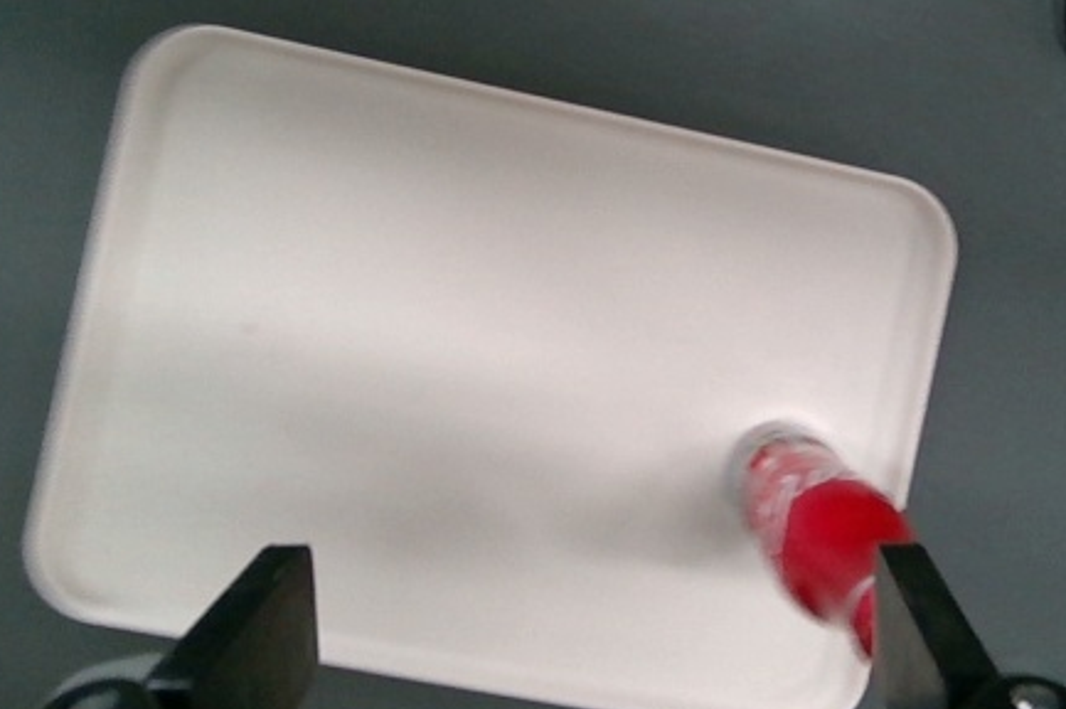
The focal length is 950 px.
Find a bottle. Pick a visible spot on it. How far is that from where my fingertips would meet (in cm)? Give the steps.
Where the fingertips would meet: pixel (585, 560), depth ≈ 15.5 cm
Bottle: pixel (816, 518), depth ≈ 33.9 cm
Ahead = object depth - fingertip depth = 33.9 - 15.5 = 18.4 cm
Right of the fingertips ≈ 7.1 cm
Down from the fingertips ≈ 4.8 cm
Straight-line distance = √(ahead² + right² + down²) = √(18.4² + 7.1² + 4.8²) = 20.3 cm
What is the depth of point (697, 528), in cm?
44.4
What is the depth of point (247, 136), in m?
0.43
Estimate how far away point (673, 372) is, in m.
0.44
